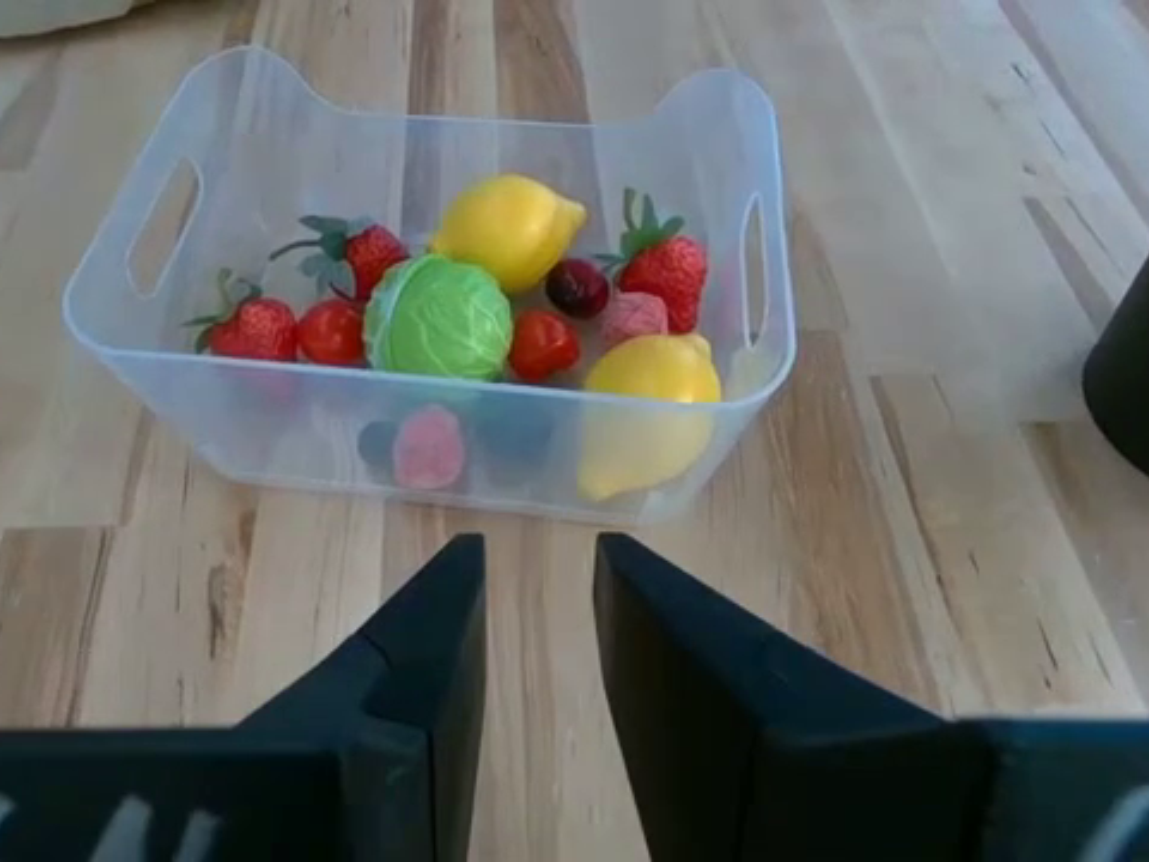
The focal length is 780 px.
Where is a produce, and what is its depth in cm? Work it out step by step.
Location: (513, 223)
Edge pixels: (455, 199), (560, 257)
Size in the image = √((560 - 455)² + (257 - 199)²) = 120 px
Actual size ≈ 4.5 cm
Depth = focal length · actual size / size in the image = 780 · 4.5 / 120 = 29.2 cm
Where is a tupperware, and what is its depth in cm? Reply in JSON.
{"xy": [283, 156], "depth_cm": 32.4}
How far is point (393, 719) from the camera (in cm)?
5.9
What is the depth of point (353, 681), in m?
0.07
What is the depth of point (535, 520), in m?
0.26
